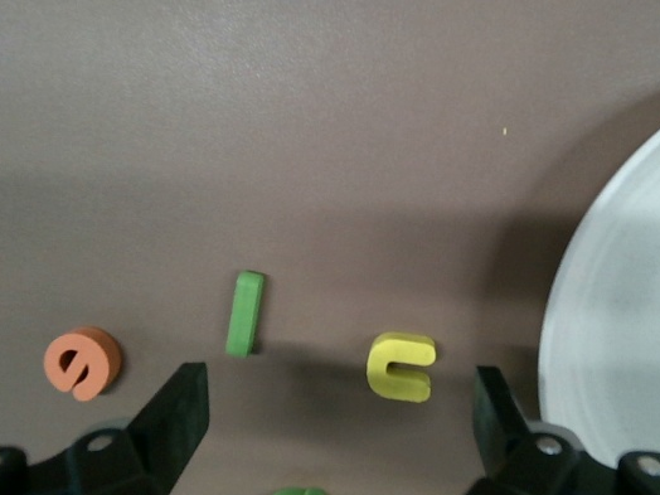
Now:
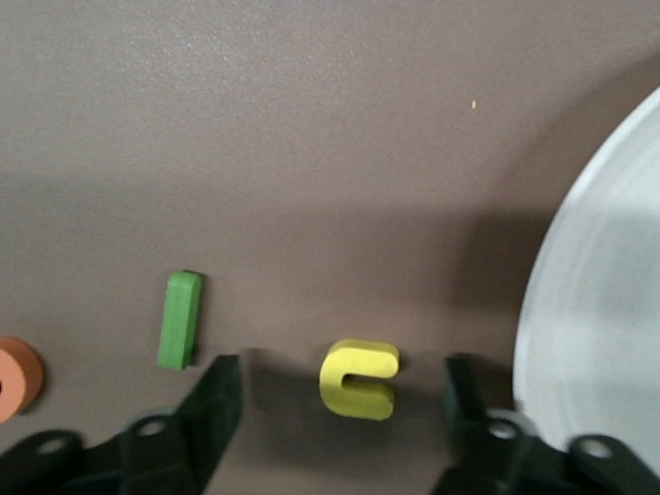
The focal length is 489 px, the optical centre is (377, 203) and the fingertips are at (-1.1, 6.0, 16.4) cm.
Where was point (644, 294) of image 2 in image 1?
[648, 295]
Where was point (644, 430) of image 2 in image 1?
[647, 410]
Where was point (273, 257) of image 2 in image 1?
[327, 259]
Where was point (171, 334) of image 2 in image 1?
[238, 326]
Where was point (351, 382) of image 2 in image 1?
[395, 369]
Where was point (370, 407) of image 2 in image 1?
[411, 391]
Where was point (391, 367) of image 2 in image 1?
[429, 356]
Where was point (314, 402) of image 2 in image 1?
[361, 386]
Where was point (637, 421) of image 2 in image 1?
[641, 403]
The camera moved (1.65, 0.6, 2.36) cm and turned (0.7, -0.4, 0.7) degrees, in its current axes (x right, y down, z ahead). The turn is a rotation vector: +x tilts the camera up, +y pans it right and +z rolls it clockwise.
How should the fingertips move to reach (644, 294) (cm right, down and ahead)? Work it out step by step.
In image 1: (648, 295)
Lens distortion: small
Without the rotation = (648, 295) rotated by (-0.7, 0.4, -0.7) degrees = (654, 298)
Parallax in x = 654 - 644 = 10 px
Pixels from centre = 654 - 377 = 277 px
Depth = (focal length * move right - pixels from centre * move ahead) / parallax = (489 * 1.65 - 277 * 2.36) / 10 = (806.85 - 653.72) / 10 = 153.13 / 10 = 15.3 cm
Right of the camera = (x - centre x) * depth / focal length = (644 - 377) * 15.3 / 489 = 8.4 cm
Down from the camera = (y - centre y) * depth / focal length = (294 - 203) * 15.3 / 489 = 2.8 cm
Offset = (right, down, depth) - fingertips = (8.4, 2.8, 15.3) - (-1.1, 6.0, 16.4) = (9.5, -3.2, -1.1) cm
If I closed now, would that point be between the fingertips? no
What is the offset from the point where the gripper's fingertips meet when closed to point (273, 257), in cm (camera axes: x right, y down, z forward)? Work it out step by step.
In image 1: (327, 259)
Lens distortion: small
Without the rotation = (327, 259) rotated by (-0.7, 0.4, -0.7) degrees = (331, 266)
Parallax in x = 331 - 273 = 58 px
Pixels from centre = 331 - 377 = -46 px
Depth = (focal length * move right - pixels from centre * move ahead) / parallax = (489 * 1.65 - (-46) * 2.36) / 58 = (806.85 - (-108.56)) / 58 = 915.41 / 58 = 15.8 cm
Right of the camera = (x - centre x) * depth / focal length = (273 - 377) * 15.8 / 489 = -3.4 cm
Down from the camera = (y - centre y) * depth / focal length = (257 - 203) * 15.8 / 489 = 1.7 cm
Offset = (right, down, depth) - fingertips = (-3.4, 1.7, 15.8) - (-1.1, 6.0, 16.4) = (-2.3, -4.3, -0.6) cm
If I closed now, would that point be between the fingertips? no
